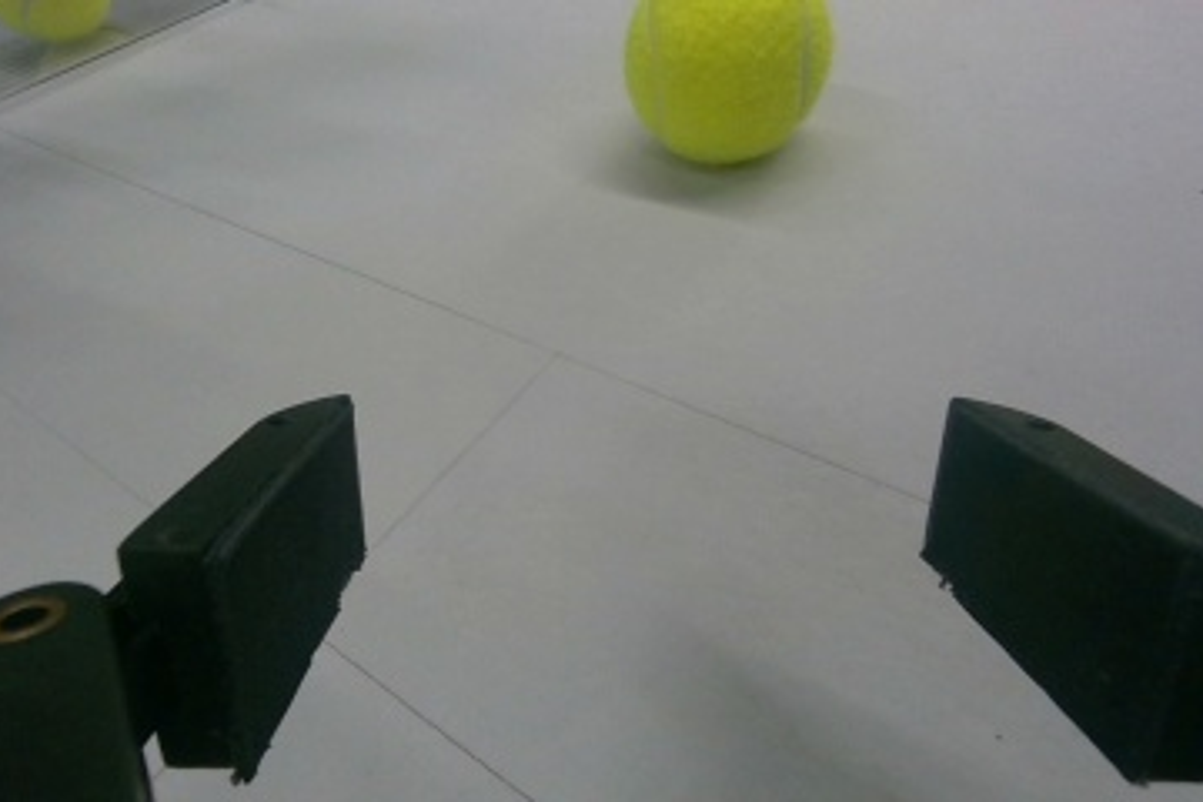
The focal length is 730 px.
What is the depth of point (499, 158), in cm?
27.8
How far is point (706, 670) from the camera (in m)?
0.137
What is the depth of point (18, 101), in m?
0.371
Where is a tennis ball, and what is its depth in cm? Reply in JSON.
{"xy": [726, 58], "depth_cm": 21.4}
